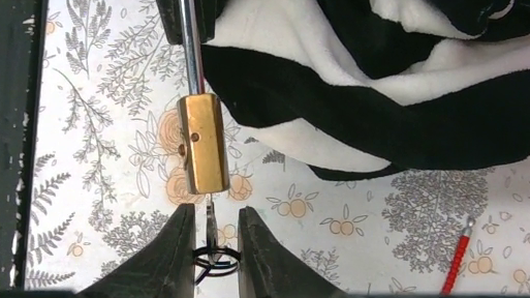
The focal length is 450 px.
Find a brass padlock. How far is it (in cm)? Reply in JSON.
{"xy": [198, 107], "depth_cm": 12.1}
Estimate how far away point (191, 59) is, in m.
0.130
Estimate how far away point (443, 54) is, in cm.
25.1
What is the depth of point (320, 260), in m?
0.311
